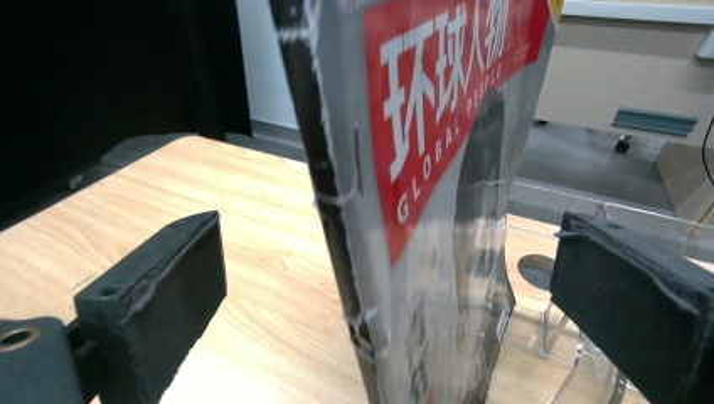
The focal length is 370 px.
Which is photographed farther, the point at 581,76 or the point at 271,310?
the point at 581,76

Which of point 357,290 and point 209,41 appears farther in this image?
point 209,41

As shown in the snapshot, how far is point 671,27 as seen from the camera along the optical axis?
1.055 meters

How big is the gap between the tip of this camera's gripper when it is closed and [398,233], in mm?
36

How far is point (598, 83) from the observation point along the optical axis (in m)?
1.198

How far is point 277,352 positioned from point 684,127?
146.7 cm

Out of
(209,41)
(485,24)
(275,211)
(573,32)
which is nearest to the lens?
(485,24)

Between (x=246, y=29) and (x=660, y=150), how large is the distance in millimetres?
1926

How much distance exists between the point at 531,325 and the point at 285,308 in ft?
0.693

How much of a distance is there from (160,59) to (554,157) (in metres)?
1.798

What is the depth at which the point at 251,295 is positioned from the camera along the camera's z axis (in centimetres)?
33.4

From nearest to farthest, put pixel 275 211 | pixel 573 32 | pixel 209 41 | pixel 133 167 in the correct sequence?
pixel 275 211, pixel 133 167, pixel 573 32, pixel 209 41

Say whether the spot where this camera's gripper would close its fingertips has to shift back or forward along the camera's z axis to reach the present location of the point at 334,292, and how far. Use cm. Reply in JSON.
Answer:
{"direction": "forward", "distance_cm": 22.6}

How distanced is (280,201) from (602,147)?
1.894 metres

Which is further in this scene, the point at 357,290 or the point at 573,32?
the point at 573,32

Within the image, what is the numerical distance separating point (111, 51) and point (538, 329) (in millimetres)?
1634

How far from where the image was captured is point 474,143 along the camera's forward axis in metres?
0.132

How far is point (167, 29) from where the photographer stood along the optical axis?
1.470m

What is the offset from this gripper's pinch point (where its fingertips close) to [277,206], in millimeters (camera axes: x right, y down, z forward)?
(-104, -1, 331)

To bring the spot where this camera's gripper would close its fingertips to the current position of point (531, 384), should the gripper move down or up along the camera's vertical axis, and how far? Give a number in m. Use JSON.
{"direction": "down", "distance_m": 0.129}

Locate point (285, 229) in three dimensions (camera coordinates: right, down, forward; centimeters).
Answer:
(-7.8, 3.1, 40.9)

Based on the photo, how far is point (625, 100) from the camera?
1192 mm

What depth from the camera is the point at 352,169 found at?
55mm

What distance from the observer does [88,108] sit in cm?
134.7

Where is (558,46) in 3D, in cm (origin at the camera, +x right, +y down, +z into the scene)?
(66.2, -50.9, 118.8)

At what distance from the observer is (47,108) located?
1.223 metres

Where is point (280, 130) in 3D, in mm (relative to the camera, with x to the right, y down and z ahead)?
(-382, -362, 1855)
